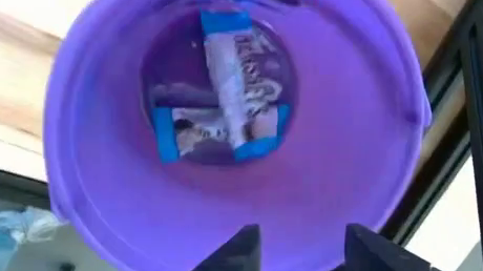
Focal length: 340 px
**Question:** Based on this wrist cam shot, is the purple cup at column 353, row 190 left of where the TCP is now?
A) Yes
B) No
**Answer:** B) No

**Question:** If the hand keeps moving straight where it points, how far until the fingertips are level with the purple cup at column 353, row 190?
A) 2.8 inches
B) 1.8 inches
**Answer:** A) 2.8 inches

